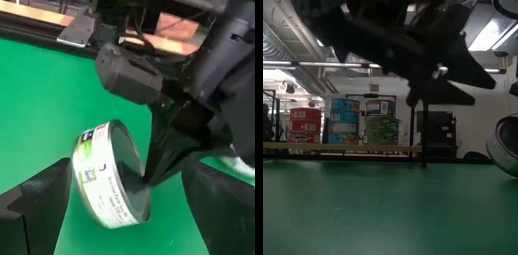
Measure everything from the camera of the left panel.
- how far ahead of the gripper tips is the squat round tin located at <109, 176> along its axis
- 3.4 centimetres
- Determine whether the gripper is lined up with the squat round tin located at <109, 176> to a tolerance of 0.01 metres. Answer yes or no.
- No
